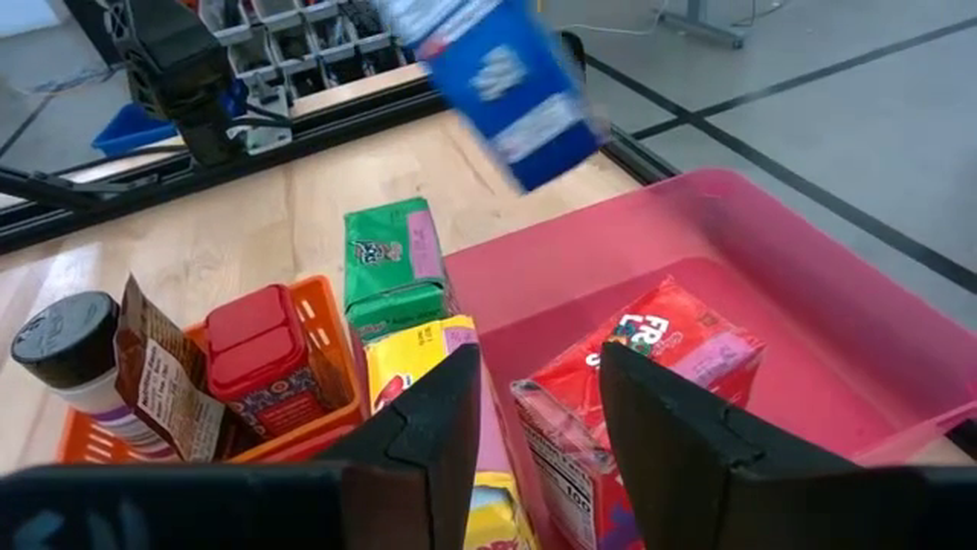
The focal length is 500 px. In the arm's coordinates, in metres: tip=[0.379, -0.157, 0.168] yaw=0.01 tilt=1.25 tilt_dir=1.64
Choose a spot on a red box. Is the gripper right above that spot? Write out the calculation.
Red box: pixel (669, 327)
Spot straight below the gripper: below the picture
Error right in the picture ~ 0.040 m
Error up in the picture ~ 0.041 m
Picture right, in the arm's axes = (cos(yaw), sin(yaw)) = (cos(0.01), sin(0.01)) = (1.000, 0.010)
Picture up, in the arm's axes = (-sin(yaw), cos(yaw)) = (-0.010, 1.000)
Move = error right * picture right + error up * picture up = 0.040 * (1.000, 0.010) + 0.041 * (-0.010, 1.000) = (0.040, 0.041) m
Goal = tip + move = (0.379, -0.157) + (0.040, 0.041) = (0.419, -0.116) m
Distance to move = sqrt(0.040**2 + 0.041**2) = 0.057 m
Lined up (within 0.02 m)? 0.057 >= 0.02, so no
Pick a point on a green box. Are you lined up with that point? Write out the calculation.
Green box: pixel (399, 289)
Spot straight below the gripper: below the picture
Error right in the picture ~ -0.055 m
Error up in the picture ~ 0.077 m
Picture right, in the arm's axes = (cos(yaw), sin(yaw)) = (cos(0.01), sin(0.01)) = (1.000, 0.010)
Picture up, in the arm's axes = (-sin(yaw), cos(yaw)) = (-0.010, 1.000)
Move = error right * picture right + error up * picture up = -0.055 * (1.000, 0.010) + 0.077 * (-0.010, 1.000) = (-0.056, 0.076) m
Goal = tip + move = (0.379, -0.157) + (-0.056, 0.076) = (0.323, -0.081) m
Distance to move = sqrt((-0.056)**2 + 0.076**2) = 0.094 m
Lined up (within 0.02 m)? 0.094 >= 0.02, so no
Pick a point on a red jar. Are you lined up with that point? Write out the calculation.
Red jar: pixel (266, 365)
Spot straight below the gripper: below the picture
Error right in the picture ~ -0.131 m
Error up in the picture ~ 0.079 m
Picture right, in the arm's axes = (cos(yaw), sin(yaw)) = (cos(0.01), sin(0.01)) = (1.000, 0.010)
Picture up, in the arm's axes = (-sin(yaw), cos(yaw)) = (-0.010, 1.000)
Move = error right * picture right + error up * picture up = -0.131 * (1.000, 0.010) + 0.079 * (-0.010, 1.000) = (-0.132, 0.078) m
Goal = tip + move = (0.379, -0.157) + (-0.132, 0.078) = (0.247, -0.079) m
Distance to move = sqrt((-0.132)**2 + 0.078**2) = 0.153 m
Lined up (within 0.02 m)? 0.153 >= 0.02, so no
